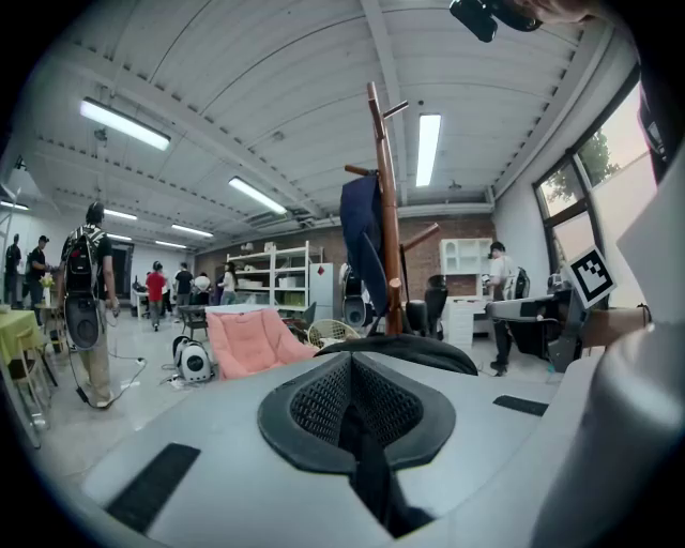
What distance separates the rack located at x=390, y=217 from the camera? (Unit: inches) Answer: Roughly 11.8 inches from the viewpoint.
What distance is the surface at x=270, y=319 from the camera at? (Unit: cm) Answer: Estimated at 138.7 centimetres.
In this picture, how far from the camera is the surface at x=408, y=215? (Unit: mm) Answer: The camera is 3142 millimetres from the surface at x=408, y=215.
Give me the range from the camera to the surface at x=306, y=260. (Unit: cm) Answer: 320.1 centimetres.
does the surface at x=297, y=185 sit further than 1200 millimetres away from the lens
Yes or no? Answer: yes
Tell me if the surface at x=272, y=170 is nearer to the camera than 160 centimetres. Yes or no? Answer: no
